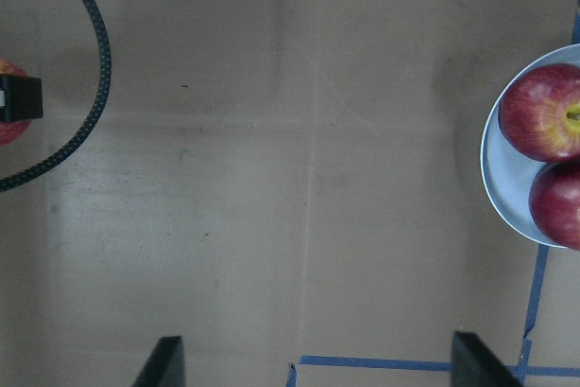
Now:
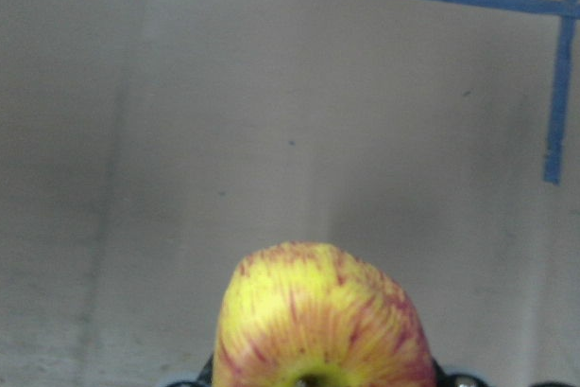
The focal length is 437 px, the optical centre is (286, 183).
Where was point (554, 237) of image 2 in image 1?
[319, 11]
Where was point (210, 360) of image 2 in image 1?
on the gripper
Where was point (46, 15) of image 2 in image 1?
out of view
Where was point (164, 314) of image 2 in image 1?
[79, 76]
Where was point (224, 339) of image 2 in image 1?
moved
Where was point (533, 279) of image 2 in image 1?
[305, 40]
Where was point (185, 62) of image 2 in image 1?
out of view
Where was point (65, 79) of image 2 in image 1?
out of view
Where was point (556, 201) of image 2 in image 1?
out of view
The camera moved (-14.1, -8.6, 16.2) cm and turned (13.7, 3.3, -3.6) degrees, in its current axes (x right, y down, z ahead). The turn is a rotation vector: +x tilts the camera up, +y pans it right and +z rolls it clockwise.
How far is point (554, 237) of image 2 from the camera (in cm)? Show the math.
Match in image 1: (319, 11)
Lens distortion: small
With the camera's turn undone = (319, 11) rotated by (-13.7, -3.3, 3.6) degrees = (299, 125)
Parallax in x = 299 - 554 = -255 px
Pixels from centre = 299 - 286 = 13 px
Depth = (focal length * move right - pixels from centre * move ahead) / parallax = (437 * (-14.1) - 13 * 16.2) / (-255) = (-6161.7 - 210.6) / (-255) = -6372.3 / (-255) = 25.0 cm
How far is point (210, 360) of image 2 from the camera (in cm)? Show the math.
Match in image 1: it moves with the camera, so can't triangulate
Estimated depth ~ 12.3 cm
